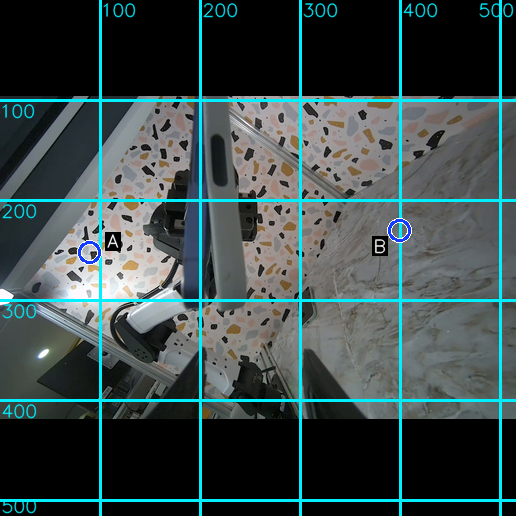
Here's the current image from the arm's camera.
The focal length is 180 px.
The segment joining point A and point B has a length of 107.6 centimeters.
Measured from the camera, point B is 43.9 centimeters away.
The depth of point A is 74.6 centimeters.
